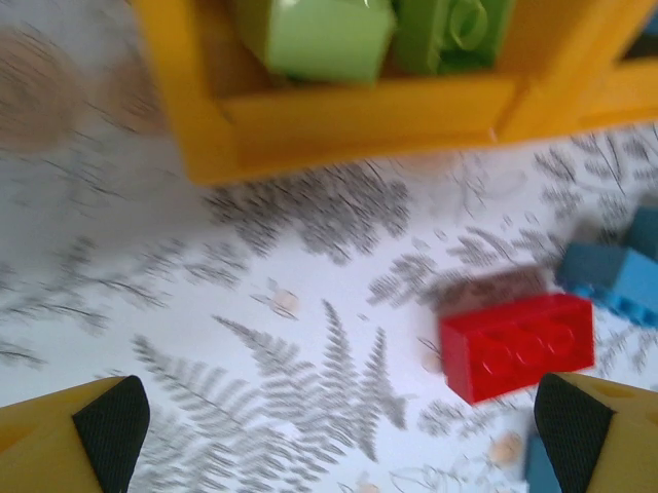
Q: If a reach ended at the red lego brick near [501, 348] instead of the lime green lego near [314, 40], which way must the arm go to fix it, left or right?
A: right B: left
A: B
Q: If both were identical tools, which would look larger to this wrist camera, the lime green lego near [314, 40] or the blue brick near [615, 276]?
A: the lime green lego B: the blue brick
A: A
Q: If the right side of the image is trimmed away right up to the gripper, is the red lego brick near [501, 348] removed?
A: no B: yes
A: B
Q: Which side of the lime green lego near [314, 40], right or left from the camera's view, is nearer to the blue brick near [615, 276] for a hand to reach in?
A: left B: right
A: B
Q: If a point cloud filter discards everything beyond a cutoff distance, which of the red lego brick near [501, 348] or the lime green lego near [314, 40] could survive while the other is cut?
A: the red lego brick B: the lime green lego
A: B
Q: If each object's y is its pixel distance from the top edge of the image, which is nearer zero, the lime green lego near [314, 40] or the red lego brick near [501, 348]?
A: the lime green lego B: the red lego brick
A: A
